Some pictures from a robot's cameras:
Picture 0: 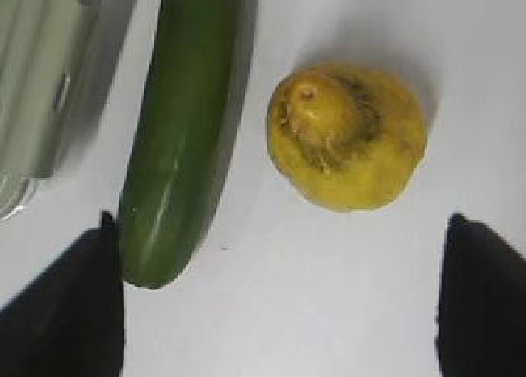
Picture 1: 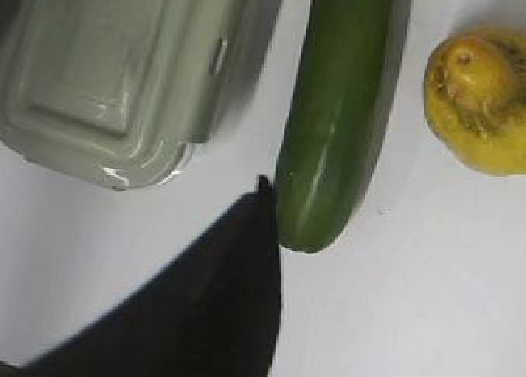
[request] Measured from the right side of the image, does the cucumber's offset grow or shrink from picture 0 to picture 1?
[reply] shrink
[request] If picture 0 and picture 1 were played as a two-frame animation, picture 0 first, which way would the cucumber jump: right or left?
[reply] right
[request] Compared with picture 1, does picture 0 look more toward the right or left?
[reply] right
